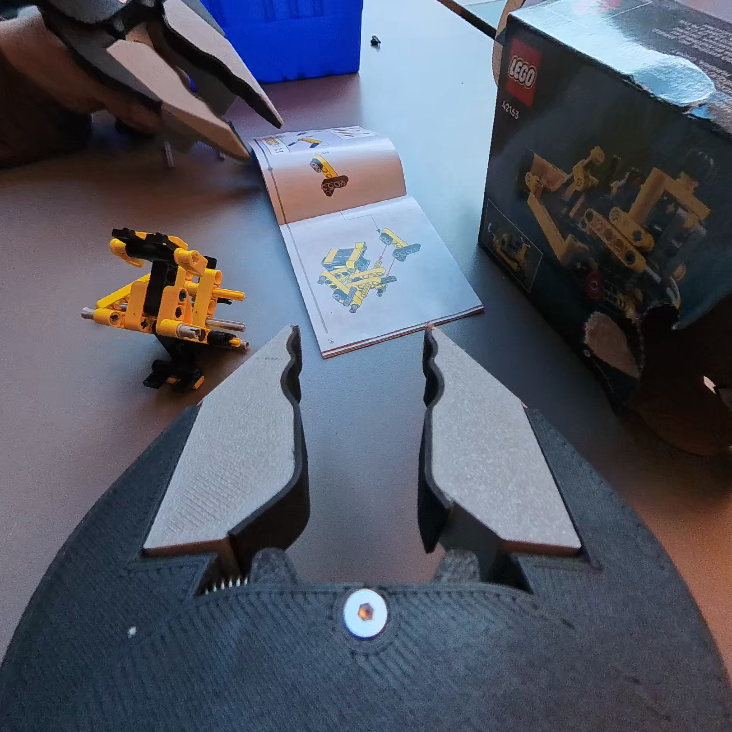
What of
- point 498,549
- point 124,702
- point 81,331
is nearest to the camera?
point 124,702

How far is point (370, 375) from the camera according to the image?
0.197 metres

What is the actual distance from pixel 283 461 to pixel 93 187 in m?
0.344

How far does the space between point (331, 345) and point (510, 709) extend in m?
0.176

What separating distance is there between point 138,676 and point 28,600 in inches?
6.17

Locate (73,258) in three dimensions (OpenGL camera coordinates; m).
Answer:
(-0.202, 0.075, -0.250)

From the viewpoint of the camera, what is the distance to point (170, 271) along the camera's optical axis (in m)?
0.169

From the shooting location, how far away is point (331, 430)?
181 millimetres

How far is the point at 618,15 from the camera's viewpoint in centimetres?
13.1

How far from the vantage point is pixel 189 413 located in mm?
90

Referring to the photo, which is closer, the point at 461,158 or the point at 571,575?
the point at 571,575

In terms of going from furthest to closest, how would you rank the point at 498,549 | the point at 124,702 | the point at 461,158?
the point at 461,158, the point at 498,549, the point at 124,702

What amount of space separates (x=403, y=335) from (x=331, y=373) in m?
0.047

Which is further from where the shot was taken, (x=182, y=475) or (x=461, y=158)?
(x=461, y=158)

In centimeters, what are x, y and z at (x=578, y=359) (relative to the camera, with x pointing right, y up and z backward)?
(11.6, 0.4, -19.9)

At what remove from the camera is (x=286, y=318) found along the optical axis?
0.220 m

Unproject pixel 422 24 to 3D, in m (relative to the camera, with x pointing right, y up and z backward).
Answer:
(0.074, 0.447, -0.471)

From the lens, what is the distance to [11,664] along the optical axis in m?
0.048

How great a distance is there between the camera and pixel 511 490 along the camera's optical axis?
7.2cm

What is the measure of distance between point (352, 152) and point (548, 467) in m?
0.265

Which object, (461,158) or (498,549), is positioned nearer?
(498,549)

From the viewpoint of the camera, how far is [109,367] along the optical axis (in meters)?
0.203
